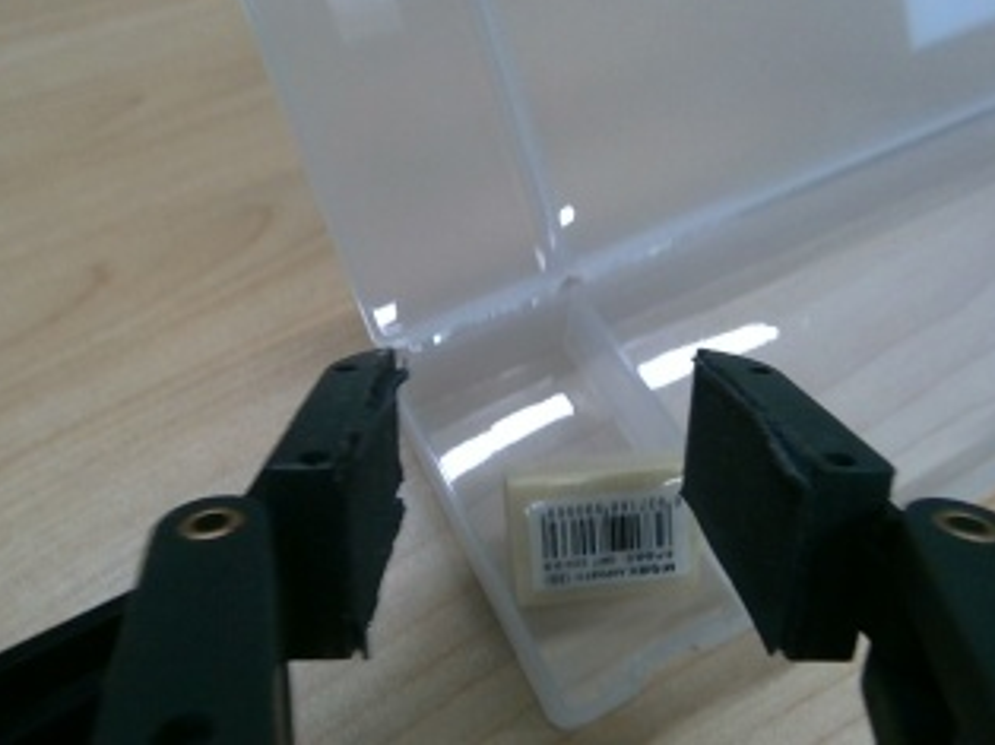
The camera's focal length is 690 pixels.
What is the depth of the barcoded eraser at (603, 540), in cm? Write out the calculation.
Real size ≈ 2.5 cm
Endpoints: (594, 457), (610, 595)
Size in the image = √((610 − 594)² + (595 − 457)²) = 139 px
Depth = focal length × real size / size in the image = 690 × 2.5 / 139 = 12.4 cm
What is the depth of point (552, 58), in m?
0.136
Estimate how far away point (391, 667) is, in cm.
12.2
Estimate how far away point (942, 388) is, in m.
0.152
